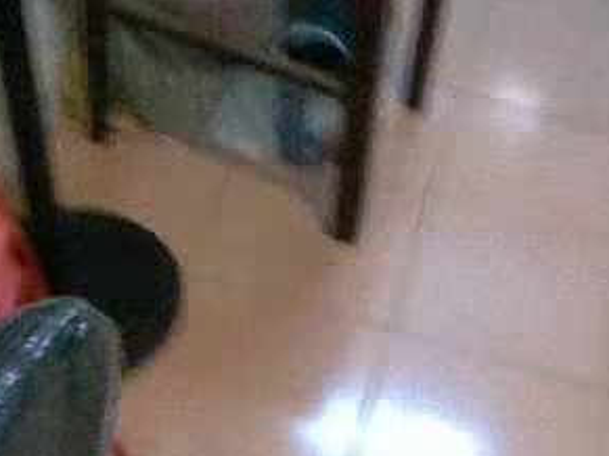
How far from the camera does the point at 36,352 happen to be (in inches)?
3.19

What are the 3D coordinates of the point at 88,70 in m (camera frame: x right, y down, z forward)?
(-0.263, -0.190, 1.081)

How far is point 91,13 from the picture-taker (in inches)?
39.87

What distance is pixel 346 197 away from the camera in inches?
41.52

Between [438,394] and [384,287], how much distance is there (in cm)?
16.7

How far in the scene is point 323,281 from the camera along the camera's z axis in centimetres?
105.9

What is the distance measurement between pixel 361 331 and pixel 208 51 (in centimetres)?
37.4

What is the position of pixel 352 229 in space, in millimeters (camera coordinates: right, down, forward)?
(62, 3, 1090)

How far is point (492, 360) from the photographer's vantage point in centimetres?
99.5

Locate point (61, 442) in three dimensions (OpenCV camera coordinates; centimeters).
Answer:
(-2.3, 2.1, 8.1)

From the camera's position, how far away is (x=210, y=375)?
0.942 meters

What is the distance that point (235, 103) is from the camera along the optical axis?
112.8cm

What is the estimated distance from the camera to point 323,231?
1.126 meters

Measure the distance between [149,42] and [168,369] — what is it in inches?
15.99

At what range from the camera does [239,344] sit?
3.201 feet
